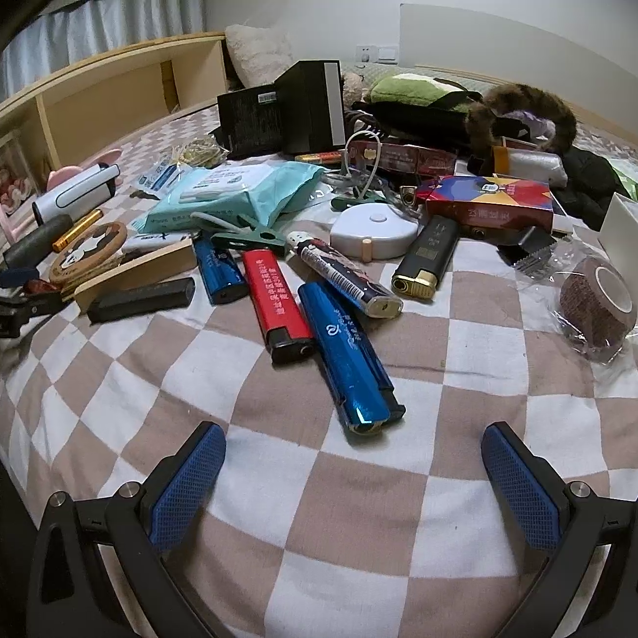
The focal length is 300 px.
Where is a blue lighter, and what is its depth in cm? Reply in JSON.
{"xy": [362, 388], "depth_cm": 10.5}
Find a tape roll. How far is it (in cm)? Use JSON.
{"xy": [597, 306], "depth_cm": 10.9}
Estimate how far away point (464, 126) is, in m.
0.28
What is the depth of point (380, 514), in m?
0.08
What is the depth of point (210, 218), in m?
0.17
